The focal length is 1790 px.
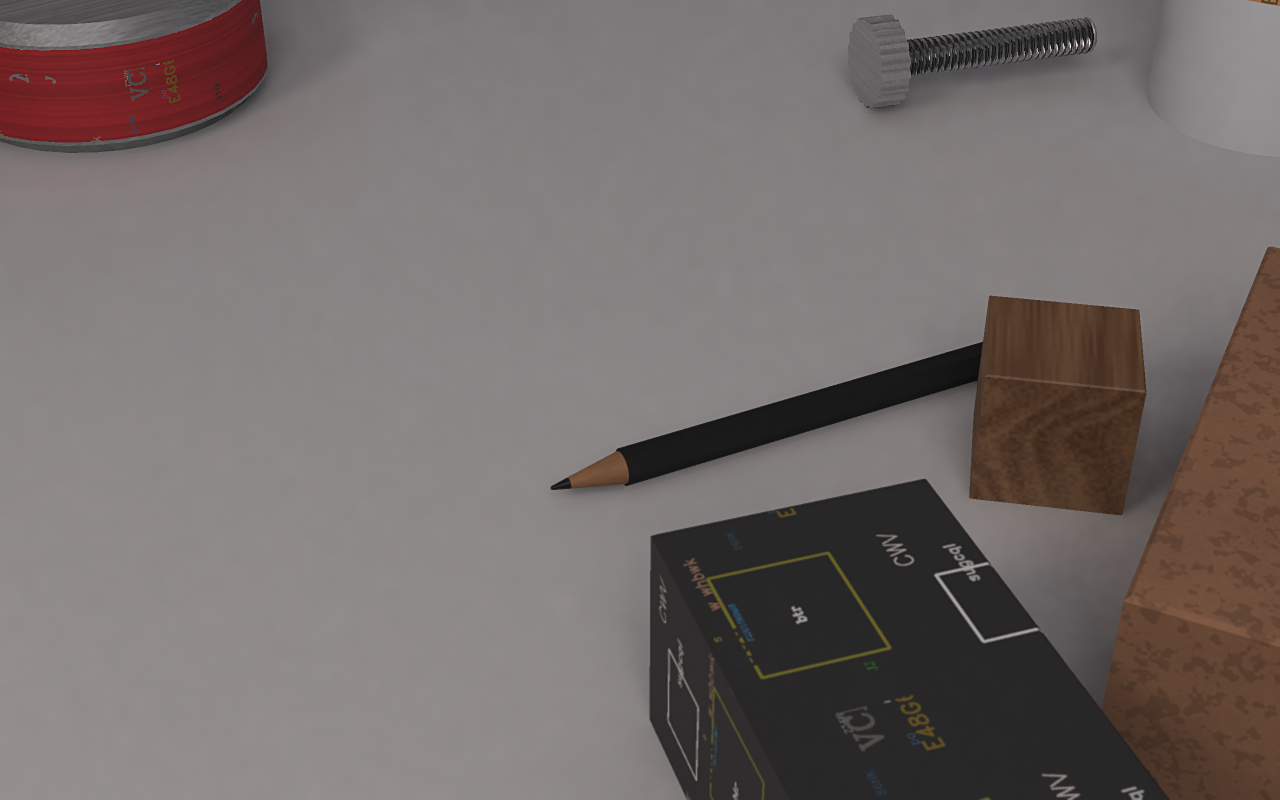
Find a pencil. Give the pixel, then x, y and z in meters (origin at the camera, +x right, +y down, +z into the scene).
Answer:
(779, 420), at (0.027, 0.004, 0.352)

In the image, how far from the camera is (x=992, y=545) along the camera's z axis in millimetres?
330

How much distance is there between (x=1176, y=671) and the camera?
26.0 centimetres

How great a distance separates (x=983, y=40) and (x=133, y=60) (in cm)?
22.2

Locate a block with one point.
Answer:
[1057,405]

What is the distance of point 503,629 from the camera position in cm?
31.1

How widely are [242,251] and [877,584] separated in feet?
0.698

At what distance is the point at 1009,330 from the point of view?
33.7 cm

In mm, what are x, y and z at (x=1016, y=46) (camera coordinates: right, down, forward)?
(102, -96, 483)

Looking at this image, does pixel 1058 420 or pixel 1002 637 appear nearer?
pixel 1002 637

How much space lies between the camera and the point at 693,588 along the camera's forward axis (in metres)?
0.259

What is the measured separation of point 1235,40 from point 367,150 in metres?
0.221

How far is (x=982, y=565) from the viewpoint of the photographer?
0.263m

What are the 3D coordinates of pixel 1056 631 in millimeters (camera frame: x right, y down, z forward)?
(72, 40, 310)

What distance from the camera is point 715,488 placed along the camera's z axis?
34.4cm

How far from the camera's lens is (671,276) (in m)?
0.409

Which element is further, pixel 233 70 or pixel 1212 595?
pixel 233 70

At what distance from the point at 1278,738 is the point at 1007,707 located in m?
0.048
